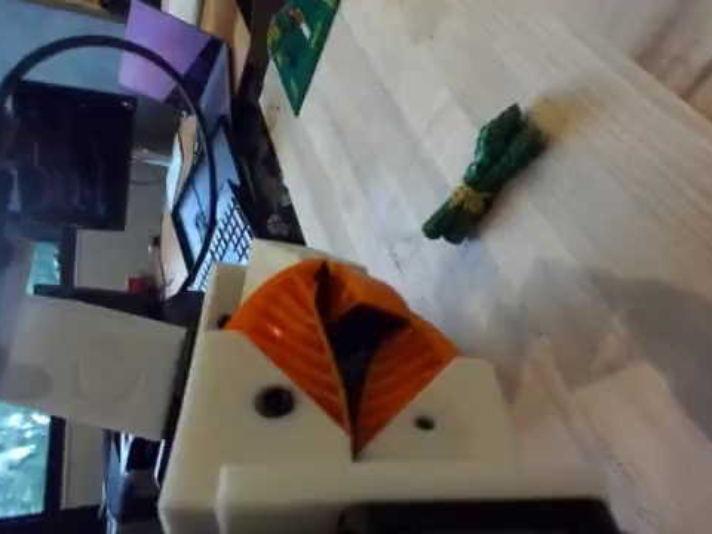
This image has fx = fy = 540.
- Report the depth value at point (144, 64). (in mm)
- About 1493 millimeters from the camera.
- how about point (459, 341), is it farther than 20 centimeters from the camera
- Yep
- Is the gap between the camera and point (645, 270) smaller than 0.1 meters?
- Nope
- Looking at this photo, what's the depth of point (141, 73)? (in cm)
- About 150.5 centimeters.
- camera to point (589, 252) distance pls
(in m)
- Roughly 0.290 meters from the viewpoint.
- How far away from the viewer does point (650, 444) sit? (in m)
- Somewhere near 0.255 meters.
